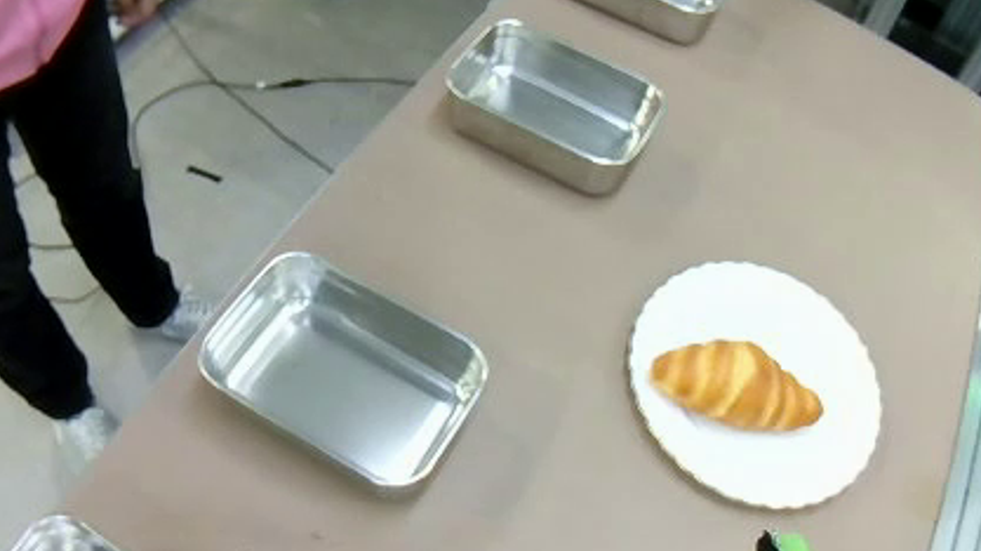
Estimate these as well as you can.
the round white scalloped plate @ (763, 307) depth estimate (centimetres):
69.9
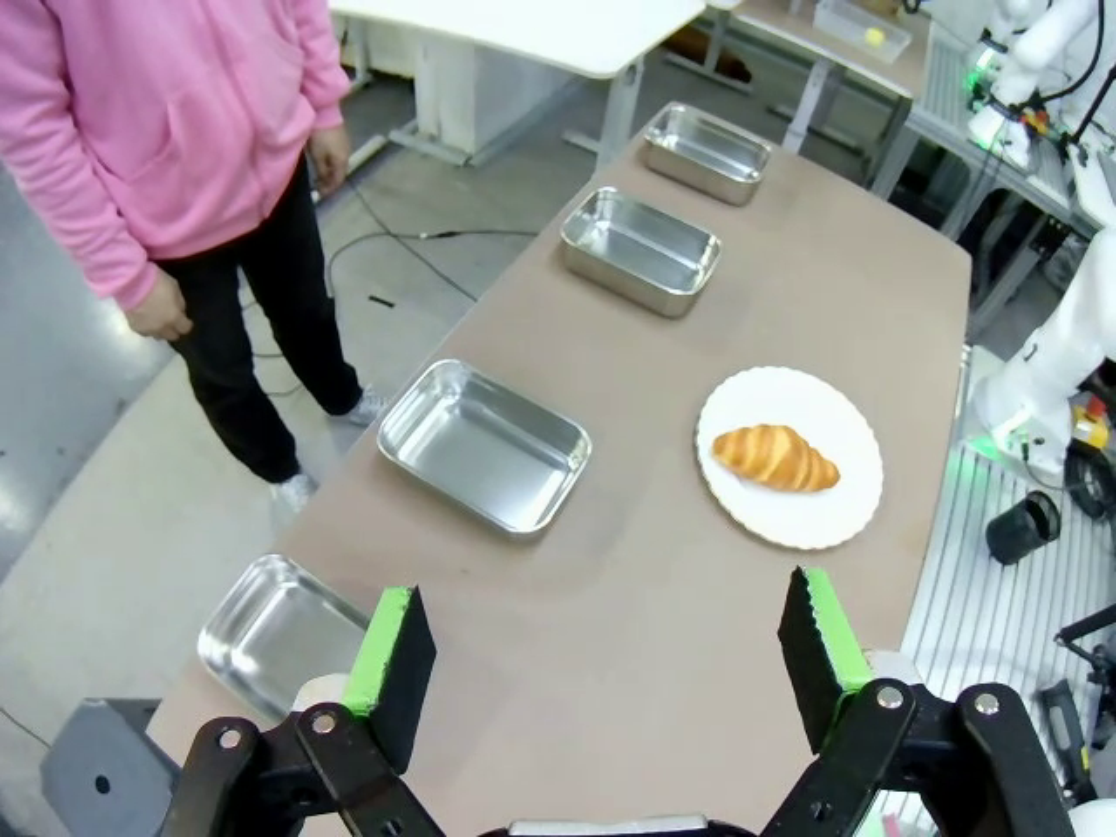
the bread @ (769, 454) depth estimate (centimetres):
62.5
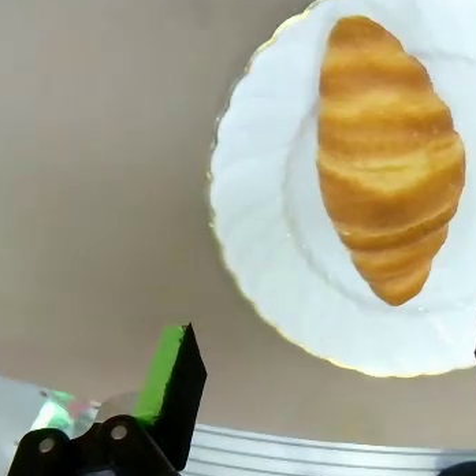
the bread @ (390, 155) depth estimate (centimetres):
20.8
